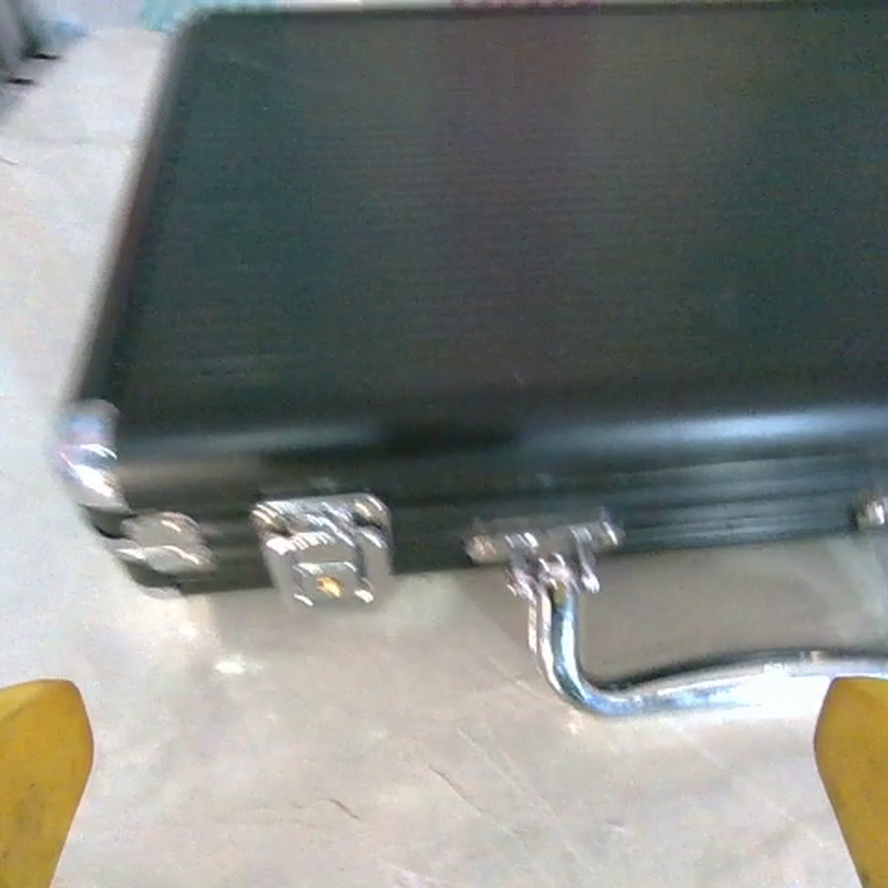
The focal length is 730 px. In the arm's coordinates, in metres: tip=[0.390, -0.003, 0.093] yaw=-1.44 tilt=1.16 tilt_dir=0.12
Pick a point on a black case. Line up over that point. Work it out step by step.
Black case: pixel (565, 259)
Spot straight below the gripper: (438, 856)
Error right in the picture ~ 0.029 m
Error up in the picture ~ 0.113 m
Picture right, in the arm's axes = (cos(yaw), sin(yaw)) = (cos(-1.44), sin(-1.44)) = (0.130, -0.991)
Picture up, in the arm's axes = (-sin(yaw), cos(yaw)) = (0.991, 0.130)
Move = error right * picture right + error up * picture up = 0.029 * (0.130, -0.991) + 0.113 * (0.991, 0.130) = (0.116, -0.014) m
Target = tip + move = (0.390, -0.003) + (0.116, -0.014) = (0.506, -0.017) m
Distance to move = sqrt(0.116**2 + (-0.014)**2) = 0.117 m
Lined up to begin with (within 0.02 m)? 0.117 >= 0.02, so no
